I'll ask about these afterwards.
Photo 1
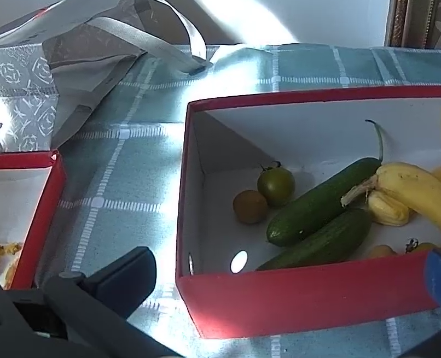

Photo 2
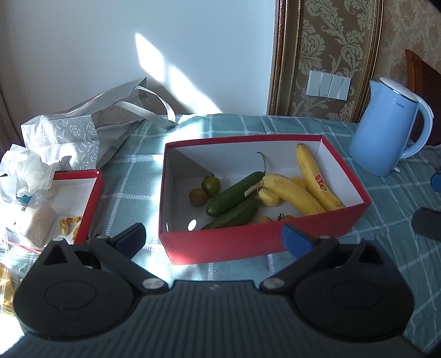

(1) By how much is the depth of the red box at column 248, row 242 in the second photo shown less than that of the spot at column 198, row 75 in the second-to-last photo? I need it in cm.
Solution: 29.5 cm
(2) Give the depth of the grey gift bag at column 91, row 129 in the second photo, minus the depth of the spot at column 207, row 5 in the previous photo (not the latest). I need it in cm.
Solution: -34.0 cm
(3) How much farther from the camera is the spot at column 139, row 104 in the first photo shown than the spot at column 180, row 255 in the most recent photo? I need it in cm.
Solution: 25.5 cm
